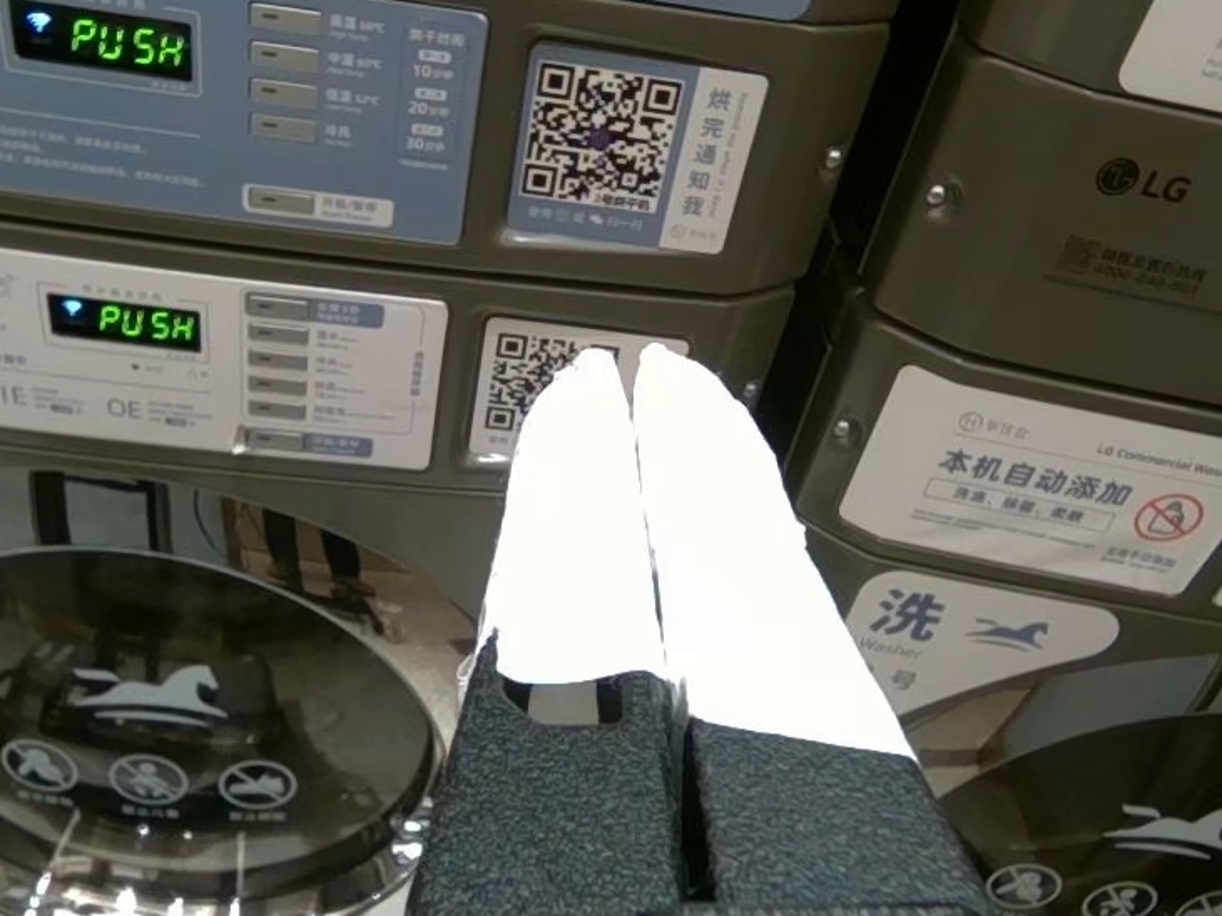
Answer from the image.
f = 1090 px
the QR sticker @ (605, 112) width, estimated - 6 centimetres.
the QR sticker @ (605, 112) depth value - 46 centimetres.
